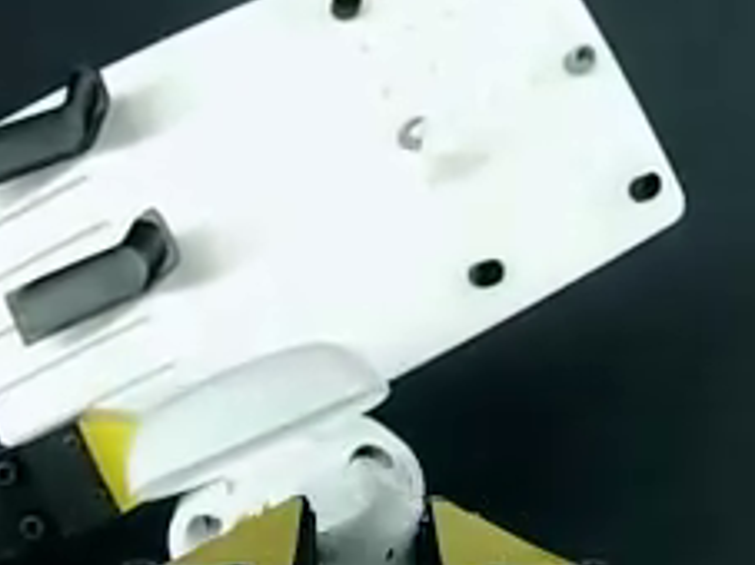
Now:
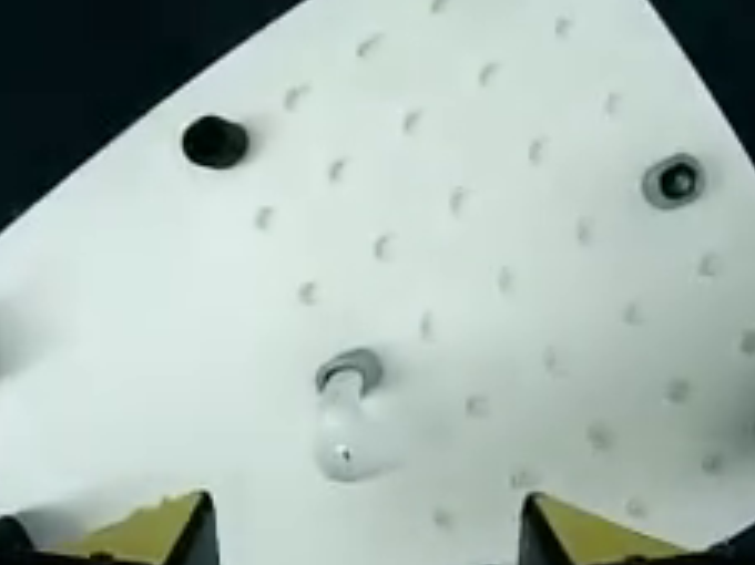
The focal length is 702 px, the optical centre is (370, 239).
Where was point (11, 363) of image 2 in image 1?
[151, 129]
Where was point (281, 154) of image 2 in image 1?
[378, 17]
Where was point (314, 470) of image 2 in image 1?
[383, 194]
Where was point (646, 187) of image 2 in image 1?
[565, 63]
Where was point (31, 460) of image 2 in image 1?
[165, 188]
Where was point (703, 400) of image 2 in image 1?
[593, 171]
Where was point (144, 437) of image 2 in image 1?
[267, 173]
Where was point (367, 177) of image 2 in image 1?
[426, 36]
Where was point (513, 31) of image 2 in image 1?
out of view
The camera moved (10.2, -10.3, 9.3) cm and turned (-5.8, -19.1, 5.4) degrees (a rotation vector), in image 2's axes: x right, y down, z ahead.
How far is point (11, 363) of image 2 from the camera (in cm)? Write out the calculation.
Same point in image 1: (151, 129)
Lens distortion: too large to triangulate
Depth by eye ~ 17.6 cm
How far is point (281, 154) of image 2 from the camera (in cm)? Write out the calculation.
Same point in image 1: (378, 17)
Lens distortion: too large to triangulate
Depth by eye ~ 15.8 cm
